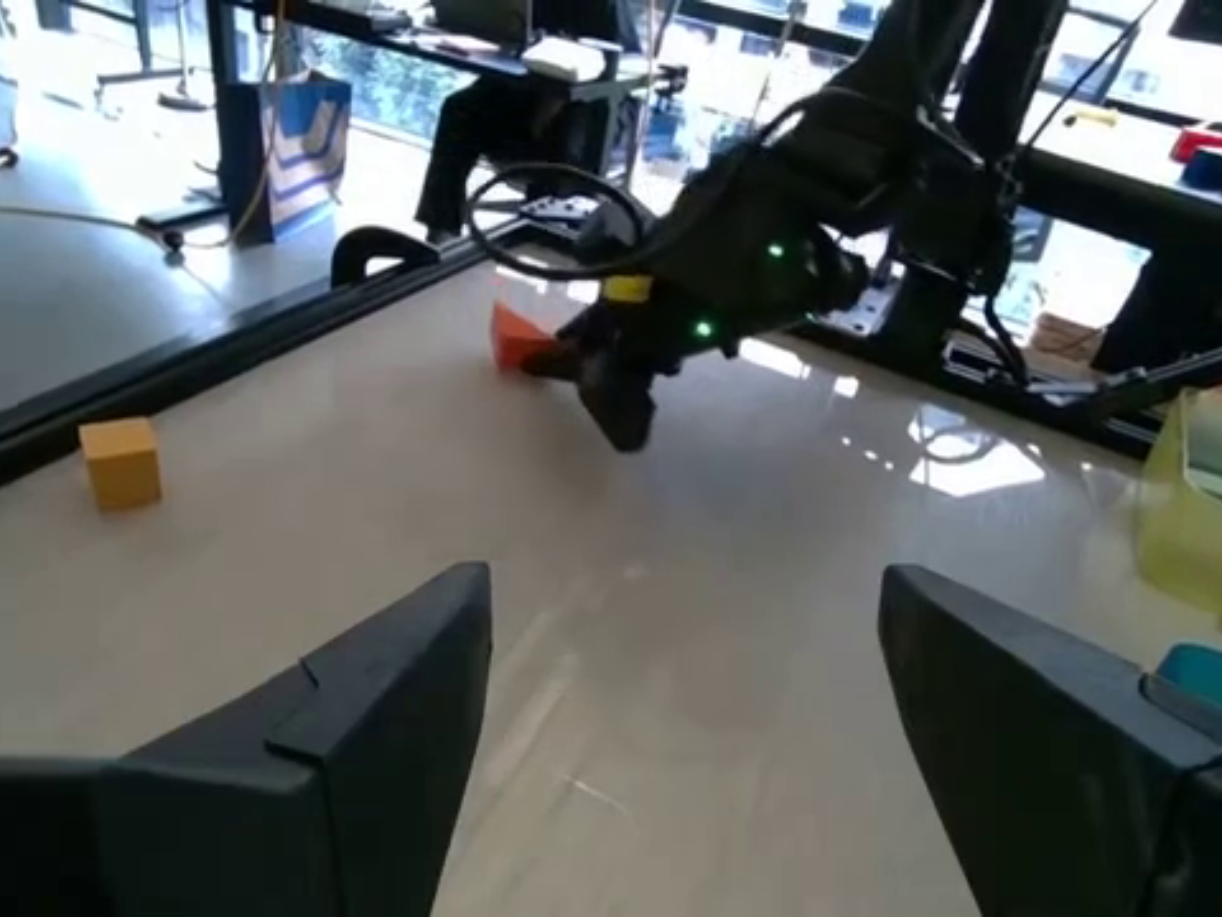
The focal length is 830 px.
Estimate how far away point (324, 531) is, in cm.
41.5
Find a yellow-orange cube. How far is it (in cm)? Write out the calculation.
Pixel: (120, 459)
Edges: (116, 422), (127, 510)
Size in the image = √((127 − 116)² + (510 − 422)²) = 89 px
Physical size ≈ 4.3 cm
Depth = focal length × physical size / size in the image = 830 × 4.3 / 89 = 40.1 cm
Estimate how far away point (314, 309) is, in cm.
58.0
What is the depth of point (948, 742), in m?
0.089
